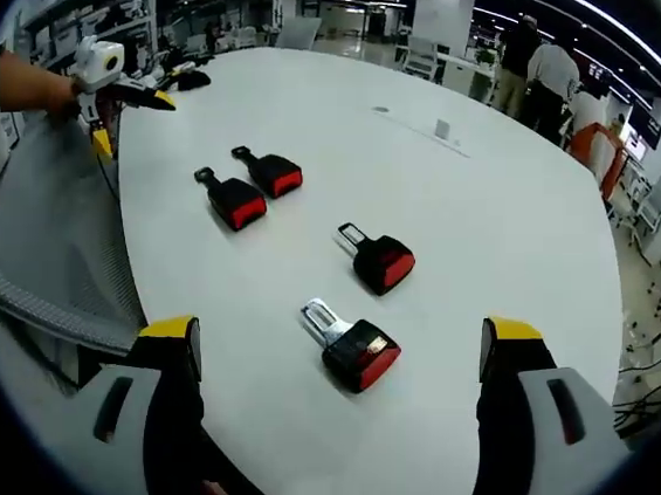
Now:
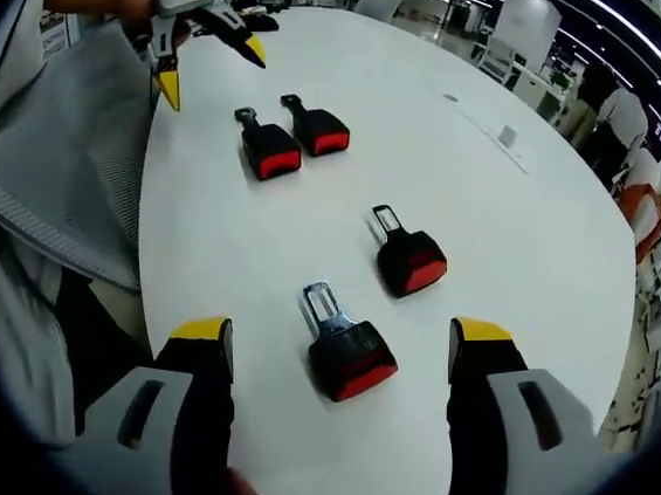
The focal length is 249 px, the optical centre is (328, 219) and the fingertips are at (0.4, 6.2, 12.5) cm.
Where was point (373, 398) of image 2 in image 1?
[387, 381]
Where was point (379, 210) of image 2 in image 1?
[344, 228]
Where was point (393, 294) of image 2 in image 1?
[376, 293]
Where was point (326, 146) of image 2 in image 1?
[284, 187]
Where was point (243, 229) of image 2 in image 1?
[233, 275]
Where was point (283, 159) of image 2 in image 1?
[251, 208]
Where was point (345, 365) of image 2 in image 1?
[357, 360]
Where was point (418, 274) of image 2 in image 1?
[391, 271]
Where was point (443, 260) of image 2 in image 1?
[410, 253]
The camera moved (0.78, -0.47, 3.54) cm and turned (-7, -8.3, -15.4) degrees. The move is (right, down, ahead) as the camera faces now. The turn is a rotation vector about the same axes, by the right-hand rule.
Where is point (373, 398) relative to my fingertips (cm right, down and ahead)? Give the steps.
Same point in image 1: (387, 381)
Lens distortion: too large to triangulate
Depth by eye ≈ 14.6 cm
Right of the camera ≈ 3.4 cm
Down from the camera ≈ 13.2 cm
From the fingertips = (right, down, depth) - fingertips = (3.4, 13.2, 14.6) - (0.4, 6.2, 12.5) = (3.0, 7.0, 2.1) cm
Between the fingers? no
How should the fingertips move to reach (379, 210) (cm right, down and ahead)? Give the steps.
Same point in image 1: (344, 228)
Lens distortion: small
Corrected for the turn = (344, 228) rotated by (7, 8.3, 15.4) degrees = (382, 207)
Disparity in x = 382 - 379 = 3 px, too small to triangulate
Depth by eye ≈ 25.1 cm
Right of the camera ≈ 5.3 cm
Down from the camera ≈ -0.9 cm
From the fingertips = (right, down, depth) - fingertips = (5.3, -0.9, 25.1) - (0.4, 6.2, 12.5) = (4.9, -7.1, 12.6) cm
Between the fingers? no
